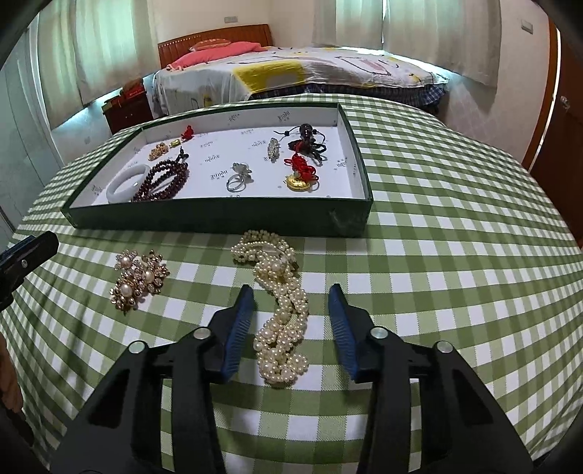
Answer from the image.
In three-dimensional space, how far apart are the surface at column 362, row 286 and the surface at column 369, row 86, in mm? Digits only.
896
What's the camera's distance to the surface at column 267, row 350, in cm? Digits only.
10.5
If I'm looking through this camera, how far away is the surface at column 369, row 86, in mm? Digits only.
716
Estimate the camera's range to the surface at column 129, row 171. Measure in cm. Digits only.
23.7
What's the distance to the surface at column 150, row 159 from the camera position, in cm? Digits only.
26.2
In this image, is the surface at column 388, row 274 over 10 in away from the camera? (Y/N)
N
